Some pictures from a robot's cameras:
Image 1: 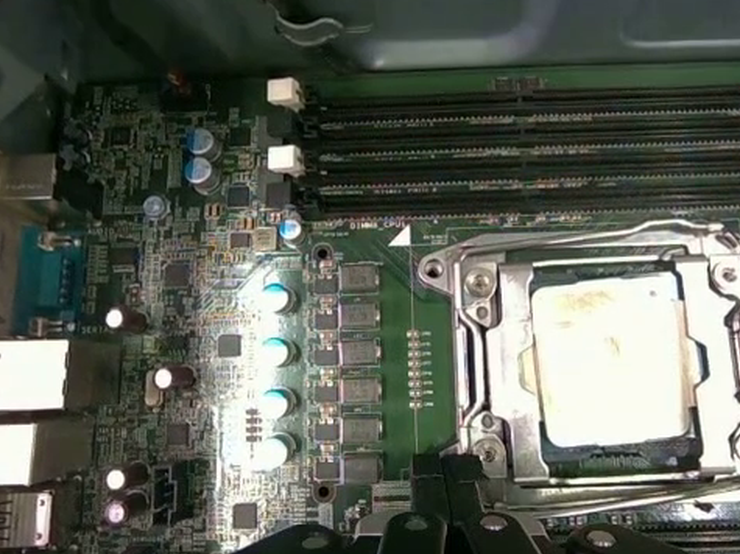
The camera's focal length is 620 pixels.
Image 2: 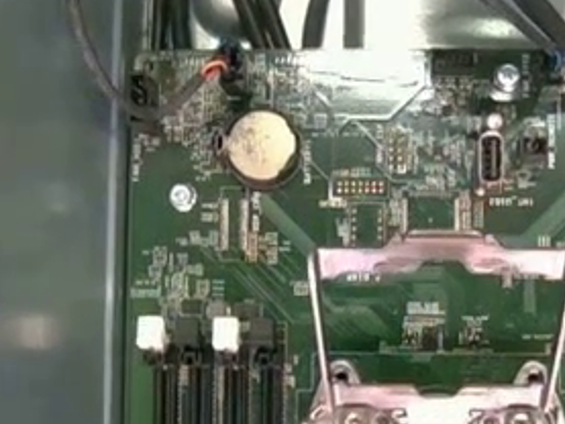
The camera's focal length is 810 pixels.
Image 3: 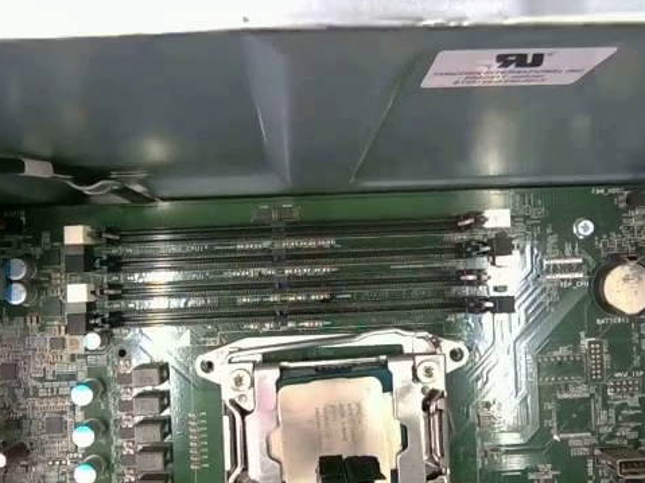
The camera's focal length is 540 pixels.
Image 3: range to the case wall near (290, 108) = 117 millimeters.
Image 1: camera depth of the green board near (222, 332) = 182 millimeters.
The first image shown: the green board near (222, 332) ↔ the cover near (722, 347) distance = 140 millimeters.
